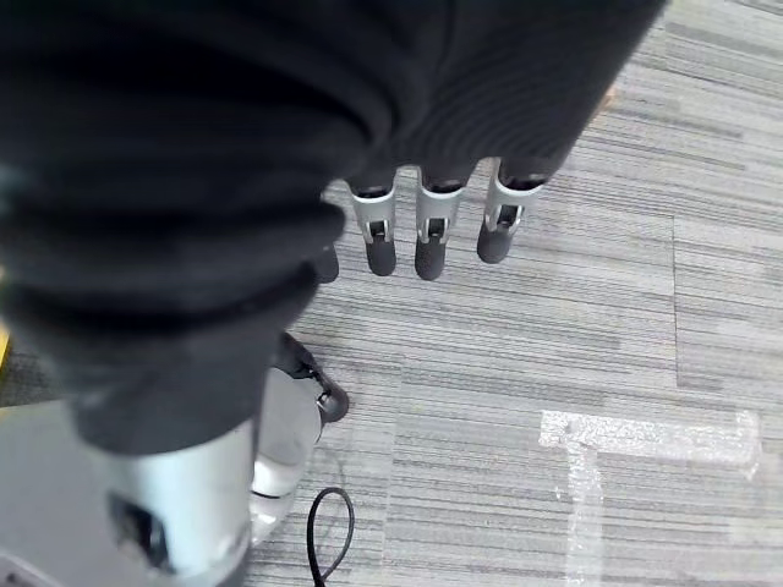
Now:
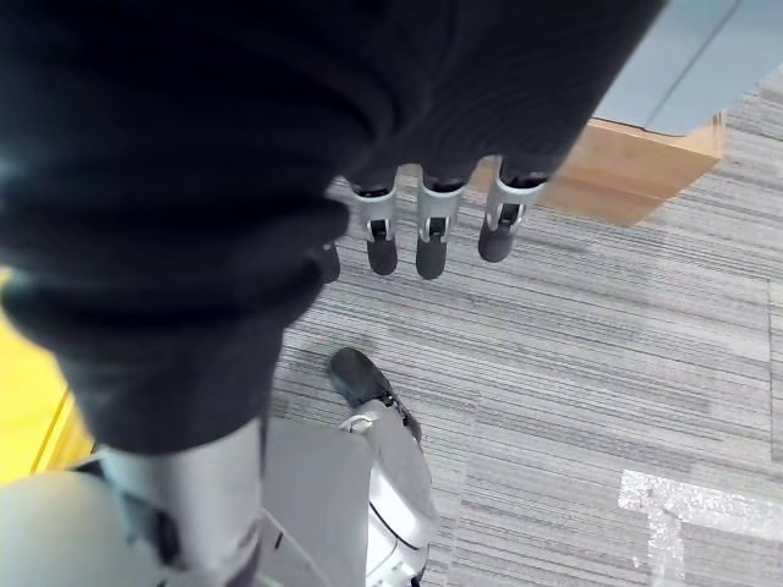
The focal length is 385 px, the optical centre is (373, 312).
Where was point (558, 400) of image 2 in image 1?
[479, 353]
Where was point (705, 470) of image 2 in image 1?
[616, 402]
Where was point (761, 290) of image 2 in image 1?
[665, 227]
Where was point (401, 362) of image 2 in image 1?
[322, 333]
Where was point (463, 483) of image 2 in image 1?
[393, 443]
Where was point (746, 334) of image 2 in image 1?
[652, 271]
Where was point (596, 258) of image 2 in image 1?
hidden
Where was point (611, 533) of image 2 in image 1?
[533, 470]
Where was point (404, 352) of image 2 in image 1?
[324, 323]
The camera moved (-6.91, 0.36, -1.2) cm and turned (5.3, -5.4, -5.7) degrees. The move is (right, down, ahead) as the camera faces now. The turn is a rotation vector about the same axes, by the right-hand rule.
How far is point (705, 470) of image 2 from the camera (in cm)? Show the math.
Match in image 1: (616, 402)
Lens distortion: small
Without the rotation = (616, 402) rotated by (-5.3, 5.4, 5.7) degrees = (665, 476)
Shift in x = 665 - 705 = -40 px
Pixels from centre = 665 - 373 = 292 px
Depth = (focal length * move right - pixels from centre * move ahead) / shift = (385 * (-6.91) - 292 * (-1.2)) / (-40) = (-2660.35 - (-350.4)) / (-40) = -2309.95 / (-40) = 57.7 cm
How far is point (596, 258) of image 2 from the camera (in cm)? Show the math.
Match in image 1: hidden, so can't triangulate
Estimated depth: about 64.9 cm
